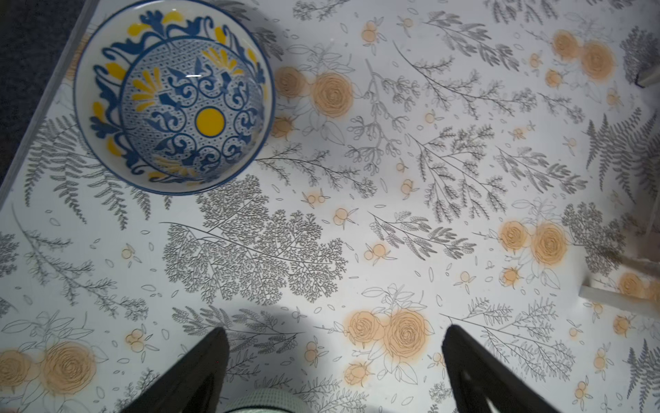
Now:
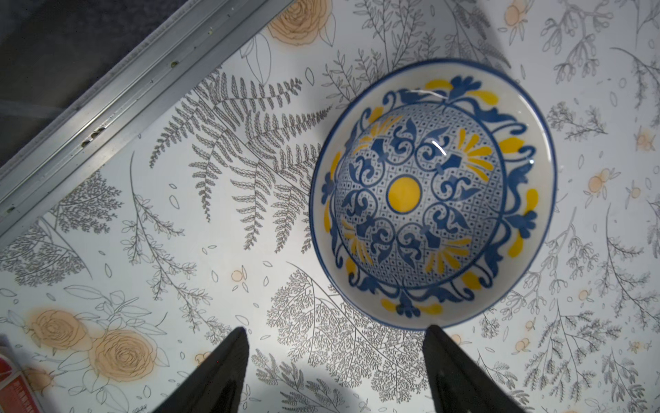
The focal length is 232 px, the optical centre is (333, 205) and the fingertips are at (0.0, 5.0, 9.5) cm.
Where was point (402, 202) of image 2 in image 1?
[212, 127]
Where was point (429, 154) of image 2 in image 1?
[209, 85]
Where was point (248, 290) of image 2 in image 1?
[141, 260]
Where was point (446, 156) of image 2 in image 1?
[220, 78]
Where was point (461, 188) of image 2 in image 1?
[243, 92]
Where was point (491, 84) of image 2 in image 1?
[162, 7]
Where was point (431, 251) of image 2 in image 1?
[247, 146]
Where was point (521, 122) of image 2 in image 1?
[203, 16]
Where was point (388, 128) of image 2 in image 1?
[160, 83]
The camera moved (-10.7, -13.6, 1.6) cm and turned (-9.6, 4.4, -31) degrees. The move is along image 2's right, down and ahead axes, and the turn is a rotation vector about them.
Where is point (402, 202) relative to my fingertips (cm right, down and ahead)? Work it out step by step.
Same point in image 1: (212, 127)
Lens distortion: small
With the camera's turn undone = (212, 127) rotated by (9.6, -4.4, 31) degrees = (254, 13)
Shift in y = 13 - 202 = -189 px
Pixels from centre = 13 - 205 = -192 px
Depth = (focal length × move down - pixels from centre × move ahead) / shift = (232 × (-13.6) - (-192) × 1.6) / (-189) = (-3155.2 - (-307.2)) / (-189) = -2848 / (-189) = 15.1 cm
Right of the camera = (x - centre x) × depth / focal length = (402 - 333) × 15.1 / 232 = 4.5 cm
Down from the camera = (y - centre y) × depth / focal length = (202 - 205) × 15.1 / 232 = -0.2 cm
From the fingertips = (right, down, depth) - fingertips = (4.5, -0.2, 15.1) - (0.0, 5.0, 9.5) = (4.5, -5.2, 5.6) cm
Between the fingers? no
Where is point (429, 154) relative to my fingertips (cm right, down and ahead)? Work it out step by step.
Same point in image 1: (209, 85)
Lens distortion: small
With the camera's turn undone = (209, 85) rotated by (9.6, -4.4, 31) degrees = (274, -37)
Shift in y = -37 - 154 = -191 px
Pixels from centre = -37 - 205 = -242 px
Depth = (focal length × move down - pixels from centre × move ahead) / shift = (232 × (-13.6) - (-242) × 1.6) / (-191) = (-3155.2 - (-387.2)) / (-191) = -2768 / (-191) = 14.5 cm
Right of the camera ≈ 6.0 cm
Down from the camera ≈ -3.0 cm
From the fingertips = (right, down, depth) - fingertips = (6.0, -3.0, 14.5) - (0.0, 5.0, 9.5) = (6.0, -8.0, 5.0) cm
Between the fingers? no
